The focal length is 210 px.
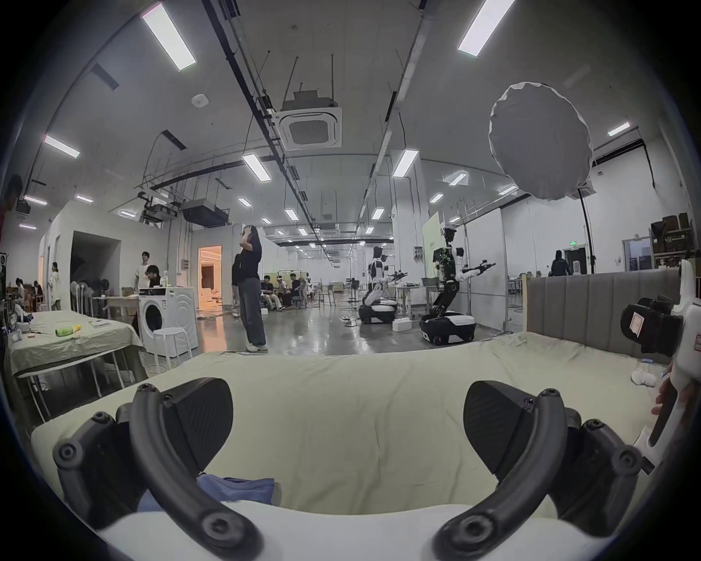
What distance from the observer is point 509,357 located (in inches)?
28.07

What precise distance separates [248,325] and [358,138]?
5996 millimetres

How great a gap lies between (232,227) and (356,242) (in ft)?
15.169

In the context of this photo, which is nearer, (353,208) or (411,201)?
(411,201)

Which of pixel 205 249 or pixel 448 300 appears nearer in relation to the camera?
pixel 448 300

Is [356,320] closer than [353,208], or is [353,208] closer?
[356,320]

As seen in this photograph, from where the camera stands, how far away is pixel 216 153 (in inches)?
184.27

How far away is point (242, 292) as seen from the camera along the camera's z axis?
2.358 metres

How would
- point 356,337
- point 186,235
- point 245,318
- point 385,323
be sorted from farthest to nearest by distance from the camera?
point 186,235 → point 385,323 → point 356,337 → point 245,318

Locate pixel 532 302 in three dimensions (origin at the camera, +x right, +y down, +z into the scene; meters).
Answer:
(1.150, 0.136, 0.980)

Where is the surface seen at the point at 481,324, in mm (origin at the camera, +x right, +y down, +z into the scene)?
(2158, 715, 2943)

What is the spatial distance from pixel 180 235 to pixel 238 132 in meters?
4.131

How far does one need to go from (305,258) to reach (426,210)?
15.309 feet

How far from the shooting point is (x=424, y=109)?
387.2 centimetres

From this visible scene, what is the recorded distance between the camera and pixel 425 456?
301 mm

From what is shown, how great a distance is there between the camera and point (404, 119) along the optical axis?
4375 mm

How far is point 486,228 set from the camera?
2670mm

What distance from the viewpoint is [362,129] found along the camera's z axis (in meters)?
4.957

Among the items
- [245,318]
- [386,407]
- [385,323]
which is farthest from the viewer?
[385,323]

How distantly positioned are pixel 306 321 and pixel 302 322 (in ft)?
0.364

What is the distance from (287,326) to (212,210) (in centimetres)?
461.5

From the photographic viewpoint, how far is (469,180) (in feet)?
22.121

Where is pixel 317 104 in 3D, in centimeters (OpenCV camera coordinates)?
(-50.8, -269.9, 237.7)
